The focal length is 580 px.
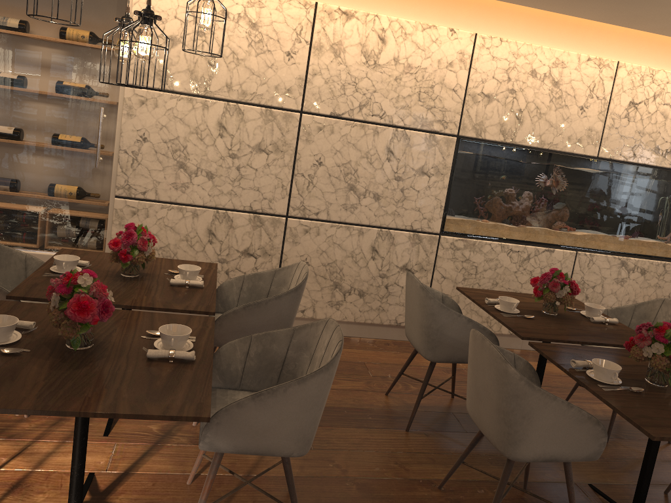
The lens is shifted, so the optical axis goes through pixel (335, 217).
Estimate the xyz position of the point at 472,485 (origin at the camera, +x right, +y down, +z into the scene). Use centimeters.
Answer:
(68, 133, 289)

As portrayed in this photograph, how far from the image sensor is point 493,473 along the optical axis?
3.02 metres

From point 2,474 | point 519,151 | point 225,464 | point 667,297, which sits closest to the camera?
point 2,474

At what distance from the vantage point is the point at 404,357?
4437 millimetres

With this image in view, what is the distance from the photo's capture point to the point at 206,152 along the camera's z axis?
4.21m

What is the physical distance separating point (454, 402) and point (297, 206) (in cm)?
178

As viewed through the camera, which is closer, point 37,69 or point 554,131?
point 37,69

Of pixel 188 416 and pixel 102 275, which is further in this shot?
pixel 102 275

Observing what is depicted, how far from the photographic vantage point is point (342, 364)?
4128 millimetres

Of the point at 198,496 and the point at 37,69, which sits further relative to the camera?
the point at 37,69

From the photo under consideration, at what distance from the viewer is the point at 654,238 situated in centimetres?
506

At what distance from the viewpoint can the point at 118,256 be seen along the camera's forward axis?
2976mm

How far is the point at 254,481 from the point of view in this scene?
2.66 metres

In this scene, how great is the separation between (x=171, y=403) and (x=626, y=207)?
439cm

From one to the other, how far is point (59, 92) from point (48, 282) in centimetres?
179

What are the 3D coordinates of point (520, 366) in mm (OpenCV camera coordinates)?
(897, 721, 2812)

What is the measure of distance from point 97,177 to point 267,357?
2.32 m

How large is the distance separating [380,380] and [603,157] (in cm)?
264

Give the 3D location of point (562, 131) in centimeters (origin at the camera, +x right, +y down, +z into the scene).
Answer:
(184, -70, 469)

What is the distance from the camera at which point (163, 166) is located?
4.17 metres

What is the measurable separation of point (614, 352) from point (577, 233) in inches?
81.5

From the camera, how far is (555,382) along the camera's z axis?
14.4ft

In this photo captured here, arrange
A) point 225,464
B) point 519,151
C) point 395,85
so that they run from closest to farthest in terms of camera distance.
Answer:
point 225,464 → point 395,85 → point 519,151
